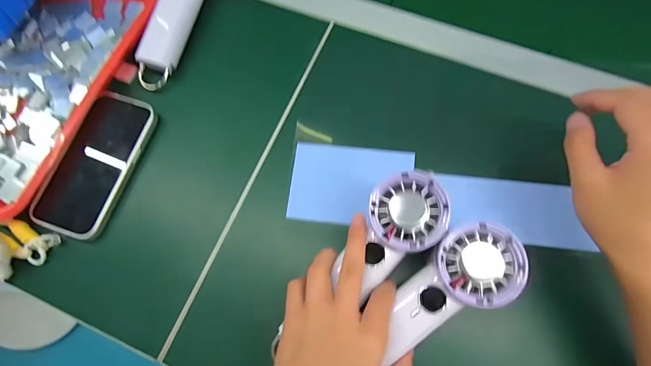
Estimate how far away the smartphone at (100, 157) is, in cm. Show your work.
Edges: (132, 98), (58, 233)
Physical span across the line of sight ≈ 15.6 cm
Span in the image = √((132 - 58)² + (233 - 98)²) = 154 px
Focal length ≈ 350 px
Depth = focal length · physical span / span in the image = 350 · 15.6 / 154 = 35.5 cm
